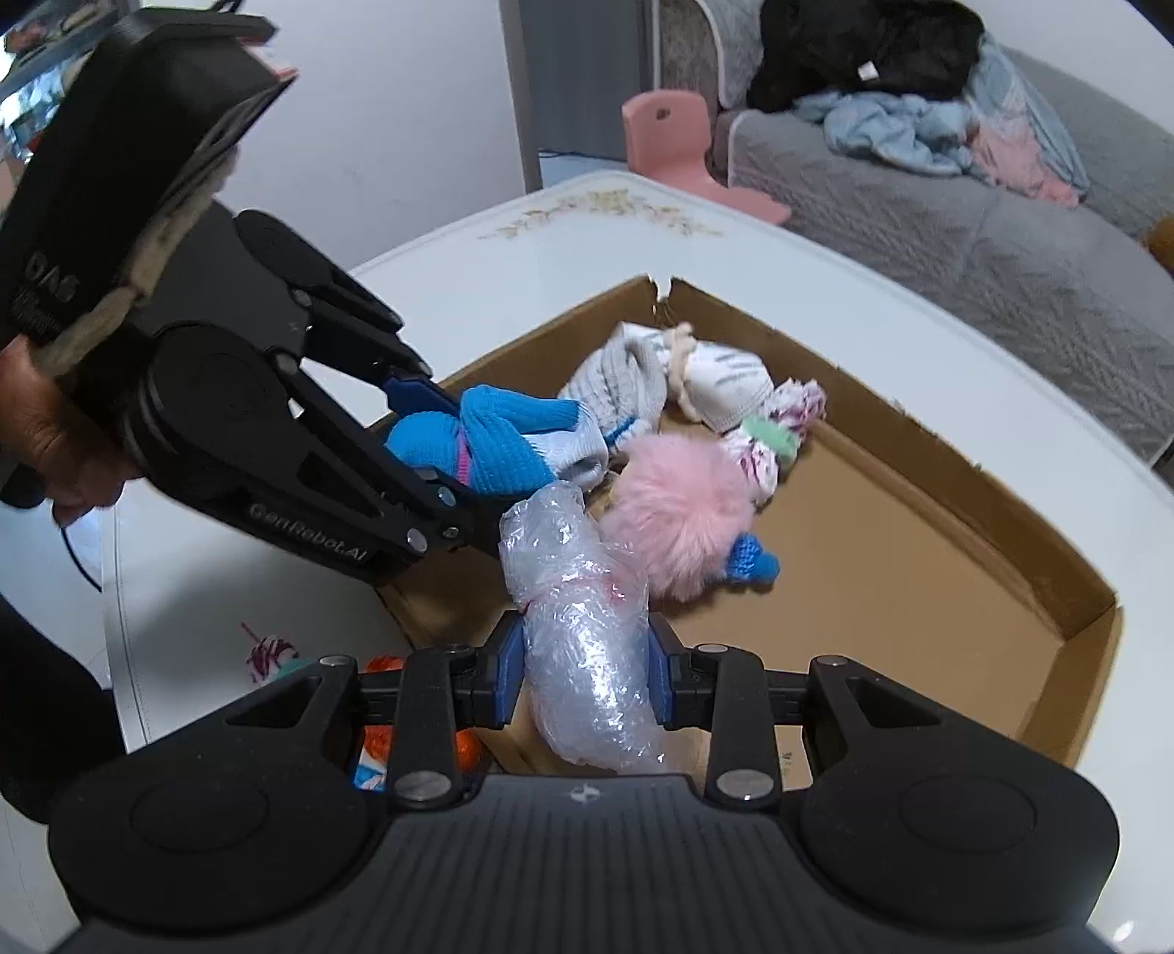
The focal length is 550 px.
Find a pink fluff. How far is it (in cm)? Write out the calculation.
Position in the image: (682, 505)
Edge pixels: (612, 491), (735, 538)
Size in the image = √((735 - 612)² + (538 - 491)²) = 132 px
Physical size ≈ 4.8 cm
Distance = focal length · physical size / size in the image = 550 · 4.8 / 132 = 20.0 cm
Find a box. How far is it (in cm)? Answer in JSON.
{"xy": [919, 571], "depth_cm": 21.9}
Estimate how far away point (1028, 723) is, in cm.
16.7
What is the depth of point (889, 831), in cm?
4.5
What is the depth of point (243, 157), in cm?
76.9
